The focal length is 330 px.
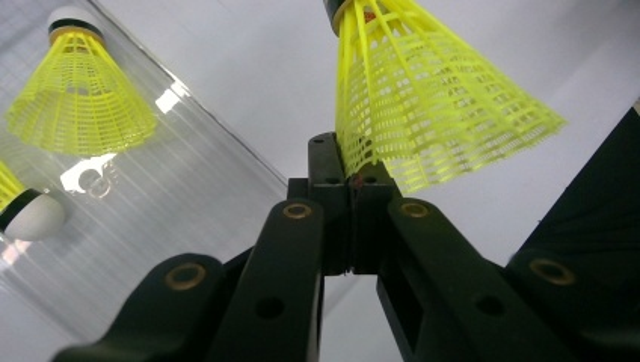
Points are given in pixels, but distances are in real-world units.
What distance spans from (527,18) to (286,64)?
203 millimetres

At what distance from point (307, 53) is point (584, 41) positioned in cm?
23.6

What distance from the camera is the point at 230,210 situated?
0.217 m

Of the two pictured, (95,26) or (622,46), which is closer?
(95,26)

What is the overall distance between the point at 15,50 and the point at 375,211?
24.9 centimetres

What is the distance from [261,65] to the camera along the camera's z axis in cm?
22.7

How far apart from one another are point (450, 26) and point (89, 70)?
24.9 centimetres

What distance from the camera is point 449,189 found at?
0.803ft

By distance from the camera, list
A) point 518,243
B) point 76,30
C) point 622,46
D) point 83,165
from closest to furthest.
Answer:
point 76,30, point 83,165, point 518,243, point 622,46

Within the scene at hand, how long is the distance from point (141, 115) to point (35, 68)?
2.80 inches

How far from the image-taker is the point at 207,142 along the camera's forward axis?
0.217m

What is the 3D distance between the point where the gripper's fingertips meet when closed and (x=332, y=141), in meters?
0.020

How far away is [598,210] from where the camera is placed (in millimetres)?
321

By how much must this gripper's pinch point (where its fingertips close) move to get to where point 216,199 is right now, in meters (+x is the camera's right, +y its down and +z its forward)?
(-0.073, 0.017, 0.108)

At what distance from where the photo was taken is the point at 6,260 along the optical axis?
0.193 m

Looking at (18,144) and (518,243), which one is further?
(518,243)

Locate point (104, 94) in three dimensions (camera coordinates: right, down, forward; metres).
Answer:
(-0.128, -0.052, 0.193)

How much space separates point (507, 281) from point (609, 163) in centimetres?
36.0

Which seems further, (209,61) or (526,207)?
(526,207)

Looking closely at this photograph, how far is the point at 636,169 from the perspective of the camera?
1.078ft

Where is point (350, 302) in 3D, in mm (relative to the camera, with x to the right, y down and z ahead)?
(21, 84, 227)

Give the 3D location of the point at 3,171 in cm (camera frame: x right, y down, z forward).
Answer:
(-16.9, -0.5, 17.3)

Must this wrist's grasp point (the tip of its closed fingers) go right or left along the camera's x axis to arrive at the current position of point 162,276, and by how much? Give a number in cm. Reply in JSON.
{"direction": "left", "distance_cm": 3.4}

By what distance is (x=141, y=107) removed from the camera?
0.206 metres

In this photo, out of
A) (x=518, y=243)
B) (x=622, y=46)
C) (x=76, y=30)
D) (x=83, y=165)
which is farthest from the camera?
(x=622, y=46)

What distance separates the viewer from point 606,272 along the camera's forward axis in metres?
0.312

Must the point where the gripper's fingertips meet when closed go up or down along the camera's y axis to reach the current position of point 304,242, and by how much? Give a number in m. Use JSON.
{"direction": "down", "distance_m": 0.018}
